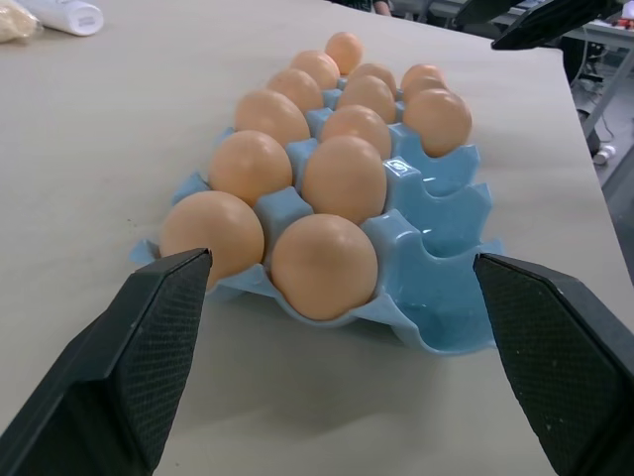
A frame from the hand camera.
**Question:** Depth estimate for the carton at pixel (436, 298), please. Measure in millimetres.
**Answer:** 141 millimeters, roughly.

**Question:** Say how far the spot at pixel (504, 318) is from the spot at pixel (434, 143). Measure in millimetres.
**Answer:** Just about 138 millimeters.

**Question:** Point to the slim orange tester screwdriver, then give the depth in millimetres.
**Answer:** I can't tell, because I don't see any slim orange tester screwdriver.

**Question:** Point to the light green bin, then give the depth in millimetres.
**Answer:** I can't see the light green bin here.

